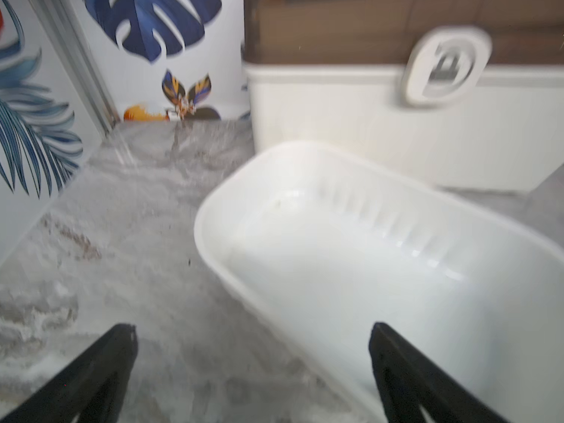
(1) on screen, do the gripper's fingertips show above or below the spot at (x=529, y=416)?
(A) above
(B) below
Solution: A
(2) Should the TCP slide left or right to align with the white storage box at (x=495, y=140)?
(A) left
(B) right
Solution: B
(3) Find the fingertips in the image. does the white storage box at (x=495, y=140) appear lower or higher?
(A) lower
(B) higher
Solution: B
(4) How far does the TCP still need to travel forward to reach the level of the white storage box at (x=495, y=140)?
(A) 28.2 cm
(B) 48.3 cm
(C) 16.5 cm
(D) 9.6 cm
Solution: C
